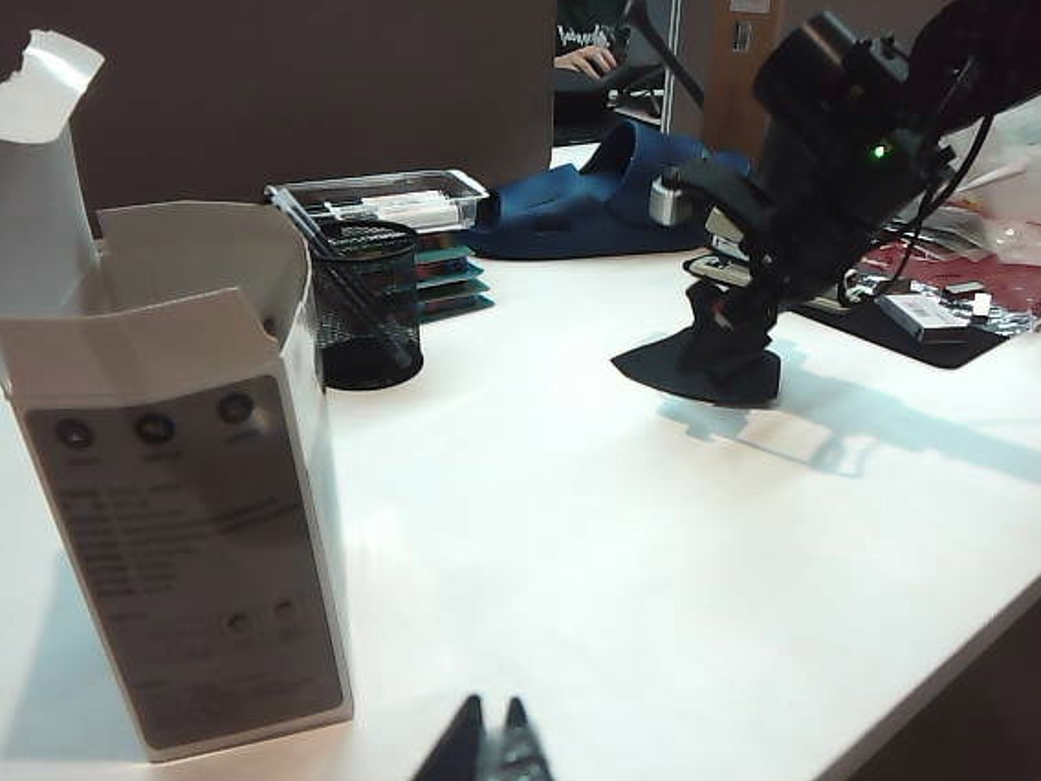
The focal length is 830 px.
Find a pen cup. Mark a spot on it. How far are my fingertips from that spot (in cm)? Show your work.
Where the fingertips would meet: pixel (491, 728), depth ≈ 9.5 cm
Pen cup: pixel (363, 259), depth ≈ 56.3 cm
Ahead = object depth - fingertip depth = 56.3 - 9.5 = 46.8 cm
Right of the fingertips ≈ -13.2 cm
Down from the fingertips ≈ -12.9 cm
Straight-line distance = sqrt(ahead^2 + right^2 + down^2) = sqrt(46.8^2 + (-13.2)^2 + (-12.9)^2) = 50.3 cm
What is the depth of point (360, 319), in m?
0.586
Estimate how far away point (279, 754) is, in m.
0.332
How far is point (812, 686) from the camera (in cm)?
37.1
